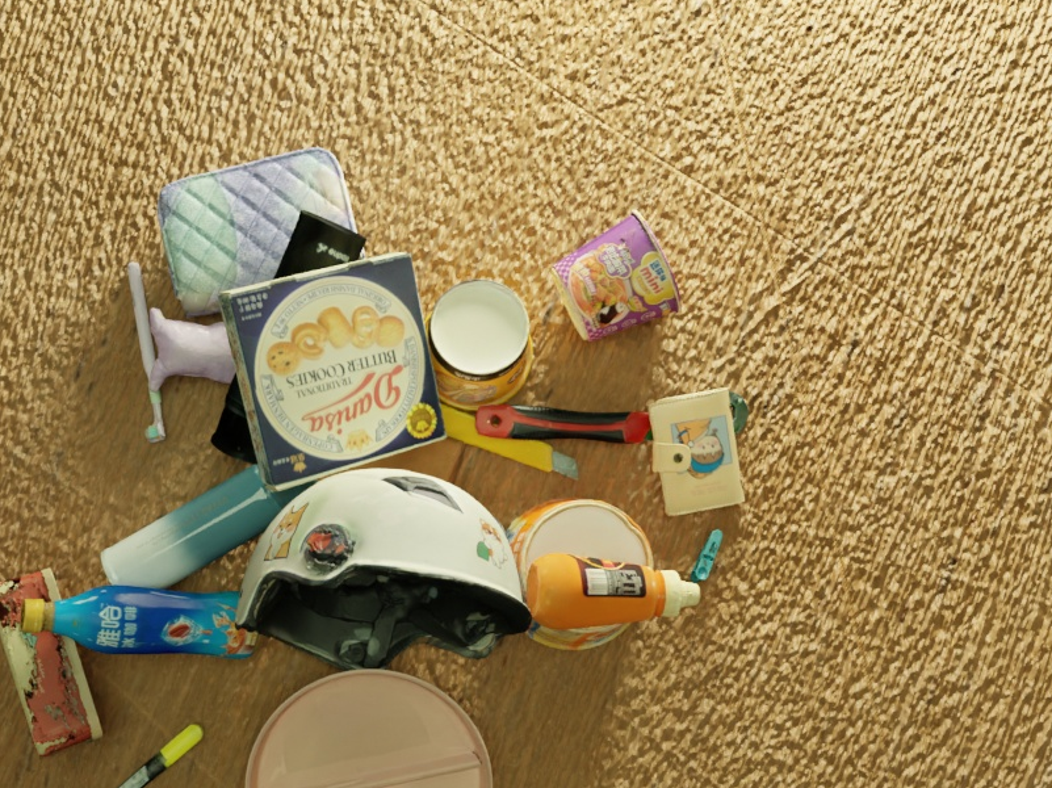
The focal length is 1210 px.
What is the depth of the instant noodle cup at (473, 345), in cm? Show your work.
Edge pixels: (476, 279), (476, 410)
Physical size parallel to the image plane ≈ 12.7 cm
Size in pixels = 410 - 279 = 131 px
Depth = focal length × physical size / size in pixels = 1210 × 12.7 / 131 = 117.3 cm
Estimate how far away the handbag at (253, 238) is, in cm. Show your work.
Edge pixels: (165, 255), (353, 210)
Physical size parallel to the image plane ≈ 19.4 cm
Size in pixels = √((353 - 165)² + (255 - 210)²) = 193 px
Depth = focal length × physical size / size in pixels = 1210 × 19.4 / 193 = 121.6 cm
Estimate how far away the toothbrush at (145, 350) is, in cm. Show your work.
Edge pixels: (136, 262), (156, 442)
Physical size parallel to the image plane ≈ 18.4 cm
Size in pixels = √((156 - 136)² + (442 - 262)²) = 181 px
Depth = focal length × physical size / size in pixels = 1210 × 18.4 / 181 = 123.0 cm
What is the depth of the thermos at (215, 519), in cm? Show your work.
Edge pixels: (126, 584), (301, 485)
Physical size parallel to the image plane ≈ 19.4 cm
Size in pixels = √((301 - 126)² + (584 - 485)²) = 201 px
Depth = focal length × physical size / size in pixels = 1210 × 19.4 / 201 = 116.8 cm
